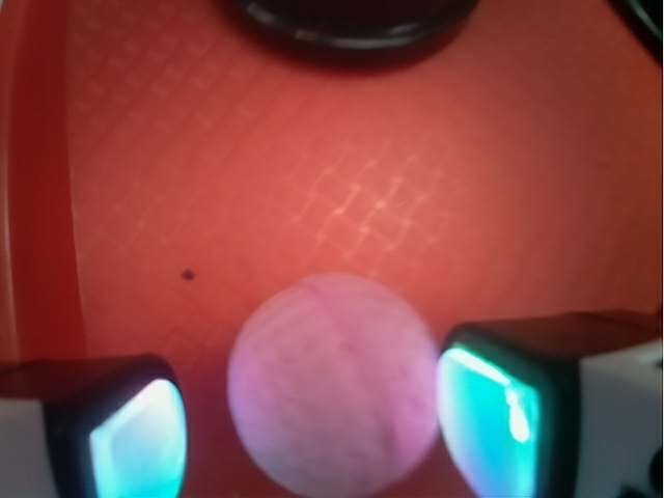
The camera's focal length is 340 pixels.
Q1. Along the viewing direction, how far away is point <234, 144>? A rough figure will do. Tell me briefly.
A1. Estimated at 4in.

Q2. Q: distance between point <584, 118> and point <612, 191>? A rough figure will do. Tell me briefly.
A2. ~1in

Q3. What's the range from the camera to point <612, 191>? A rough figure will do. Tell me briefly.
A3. It's about 4in away.

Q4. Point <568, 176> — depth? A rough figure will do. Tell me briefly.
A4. Somewhere near 4in.

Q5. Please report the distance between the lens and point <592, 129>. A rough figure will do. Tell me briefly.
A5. Close to 4in.

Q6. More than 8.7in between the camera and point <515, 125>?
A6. no

